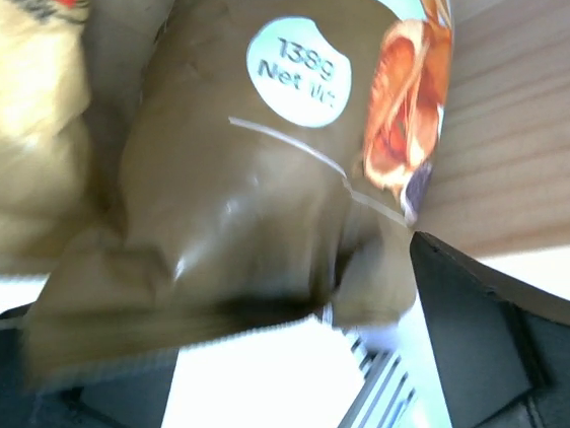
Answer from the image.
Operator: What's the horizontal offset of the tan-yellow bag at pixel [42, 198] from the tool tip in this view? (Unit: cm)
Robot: left by 5.9 cm
